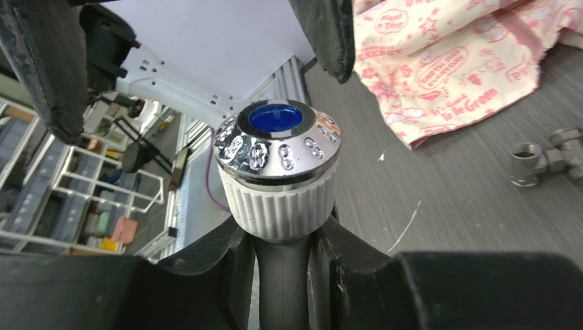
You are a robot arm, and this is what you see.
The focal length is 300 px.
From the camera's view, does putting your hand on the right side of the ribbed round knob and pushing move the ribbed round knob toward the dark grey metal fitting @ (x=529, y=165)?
no

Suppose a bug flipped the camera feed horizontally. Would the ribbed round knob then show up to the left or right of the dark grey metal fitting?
right

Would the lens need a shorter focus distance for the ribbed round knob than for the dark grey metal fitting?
yes

